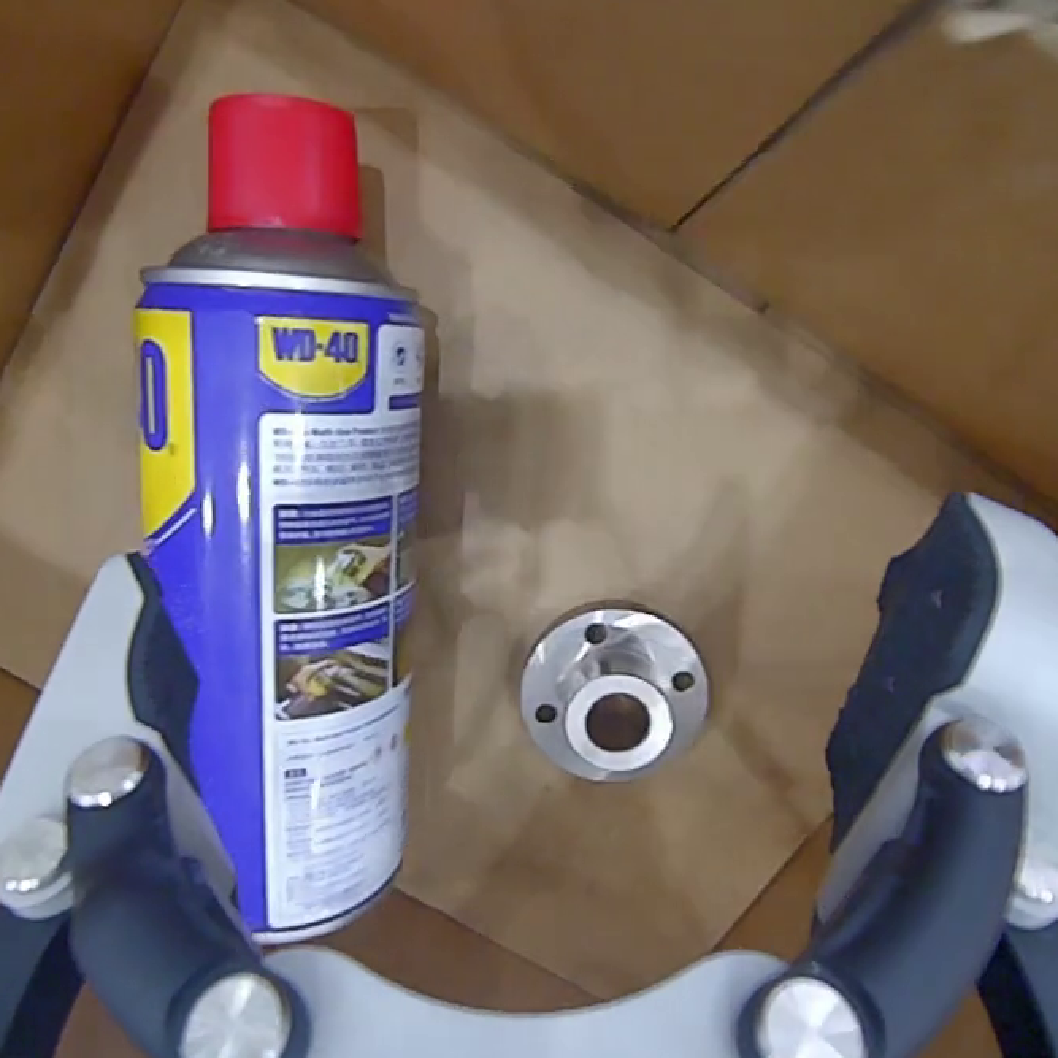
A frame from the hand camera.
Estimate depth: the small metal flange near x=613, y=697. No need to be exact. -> Around 9 inches.
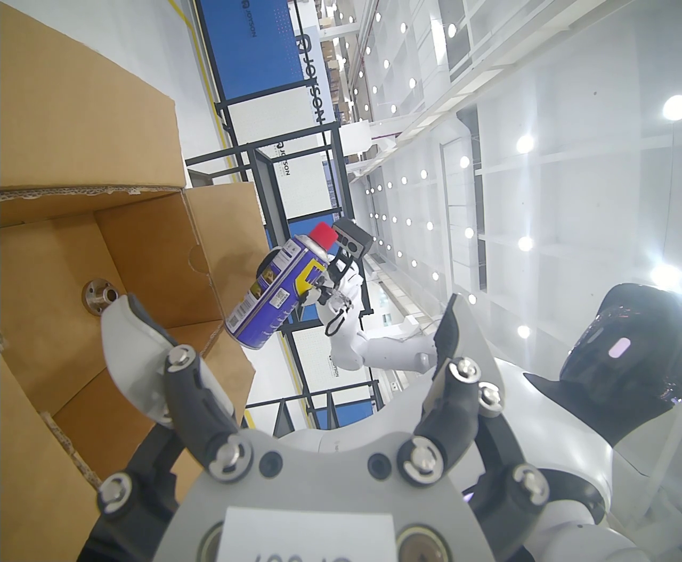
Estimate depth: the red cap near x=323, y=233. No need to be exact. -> Around 13 inches.
